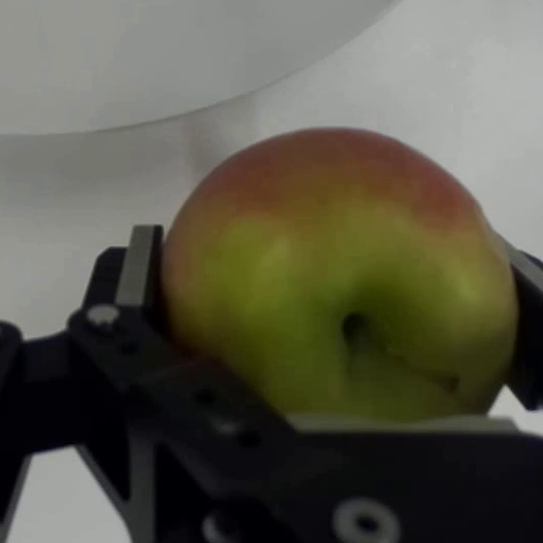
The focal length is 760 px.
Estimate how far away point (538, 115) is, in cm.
22.2
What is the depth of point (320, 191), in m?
0.13
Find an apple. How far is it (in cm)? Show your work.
Position in the image: (337, 276)
Endpoints: (162, 261), (513, 285)
Size in the image = sqrt((513 - 162)^2 + (285 - 261)^2) = 352 px
True size ≈ 6.2 cm
Depth = focal length * true size / size in the image = 760 * 6.2 / 352 = 13.4 cm
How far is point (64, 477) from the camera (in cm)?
21.3
